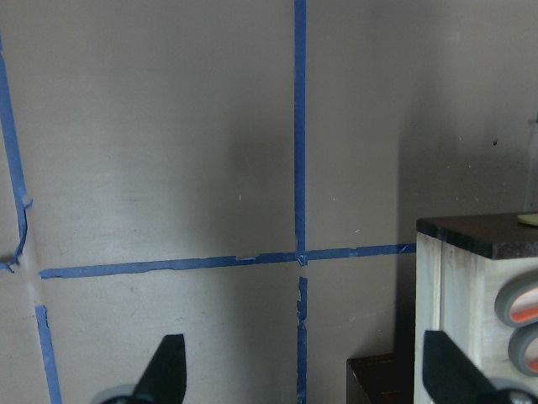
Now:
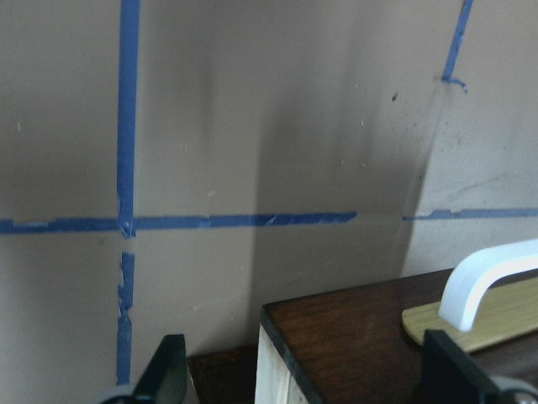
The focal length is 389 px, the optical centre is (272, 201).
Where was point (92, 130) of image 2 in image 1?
[280, 195]
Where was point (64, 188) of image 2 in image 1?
[264, 234]
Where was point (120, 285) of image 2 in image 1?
[298, 301]
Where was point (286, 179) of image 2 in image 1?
[412, 216]
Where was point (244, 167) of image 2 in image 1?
[379, 210]
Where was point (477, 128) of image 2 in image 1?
out of view
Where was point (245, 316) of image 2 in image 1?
[390, 328]
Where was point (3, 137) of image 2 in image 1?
[232, 205]
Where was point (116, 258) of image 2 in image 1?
[295, 281]
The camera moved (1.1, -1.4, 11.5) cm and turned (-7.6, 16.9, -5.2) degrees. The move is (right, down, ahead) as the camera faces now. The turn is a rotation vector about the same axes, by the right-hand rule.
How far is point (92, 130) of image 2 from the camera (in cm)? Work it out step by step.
Same point in image 1: (280, 195)
Lens distortion: small
With the camera's turn undone = (280, 195) rotated by (7.6, -16.9, 5.2) degrees = (165, 137)
Parallax in x = 165 - 92 = 73 px
Pixels from centre = 165 - 272 = -107 px
Depth = (focal length · move right - pixels from centre · move ahead) / parallax = (389 · 1.1 - (-107) · 11.5) / 73 = (427.9 - (-1230.5)) / 73 = 1658.4 / 73 = 22.7 cm
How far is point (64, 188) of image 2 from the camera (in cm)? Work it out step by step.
Same point in image 1: (264, 234)
Lens distortion: small
With the camera's turn undone = (264, 234) rotated by (7.6, -16.9, 5.2) degrees = (144, 176)
Parallax in x = 144 - 64 = 80 px
Pixels from centre = 144 - 272 = -128 px
Depth = (focal length · move right - pixels from centre · move ahead) / parallax = (389 · 1.1 - (-128) · 11.5) / 80 = (427.9 - (-1472)) / 80 = 1899.9 / 80 = 23.7 cm
